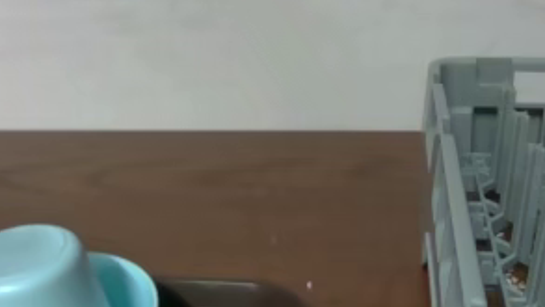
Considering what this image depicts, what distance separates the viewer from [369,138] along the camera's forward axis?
60.2cm

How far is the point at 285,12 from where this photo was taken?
0.586 m

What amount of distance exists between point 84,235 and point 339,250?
195mm

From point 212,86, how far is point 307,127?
0.104 m

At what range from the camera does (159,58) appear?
2.052 ft

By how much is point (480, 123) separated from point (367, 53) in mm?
139

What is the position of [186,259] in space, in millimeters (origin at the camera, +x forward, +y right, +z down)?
(434, -59, 76)

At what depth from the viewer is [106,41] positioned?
0.628 meters

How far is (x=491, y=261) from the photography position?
0.370 metres

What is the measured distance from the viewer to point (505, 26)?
55.6 centimetres

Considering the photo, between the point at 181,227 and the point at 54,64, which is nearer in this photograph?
the point at 181,227

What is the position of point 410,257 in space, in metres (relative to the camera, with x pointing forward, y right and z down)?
(0.414, 0.097, 0.073)

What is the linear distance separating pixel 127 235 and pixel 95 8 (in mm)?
252

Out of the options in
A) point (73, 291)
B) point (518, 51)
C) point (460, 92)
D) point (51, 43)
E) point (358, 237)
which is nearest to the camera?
point (73, 291)

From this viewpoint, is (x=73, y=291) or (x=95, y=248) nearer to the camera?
(x=73, y=291)

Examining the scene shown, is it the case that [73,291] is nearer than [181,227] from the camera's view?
Yes

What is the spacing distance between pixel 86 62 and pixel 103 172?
12.9 cm

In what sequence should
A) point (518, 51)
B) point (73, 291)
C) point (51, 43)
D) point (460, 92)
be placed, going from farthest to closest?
1. point (51, 43)
2. point (518, 51)
3. point (460, 92)
4. point (73, 291)

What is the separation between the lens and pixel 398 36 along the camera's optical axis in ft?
1.891

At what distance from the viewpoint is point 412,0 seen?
1.842ft

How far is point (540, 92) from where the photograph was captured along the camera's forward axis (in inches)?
19.53

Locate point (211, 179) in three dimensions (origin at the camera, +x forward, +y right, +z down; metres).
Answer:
(0.545, -0.052, 0.024)

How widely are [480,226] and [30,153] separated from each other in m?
0.439
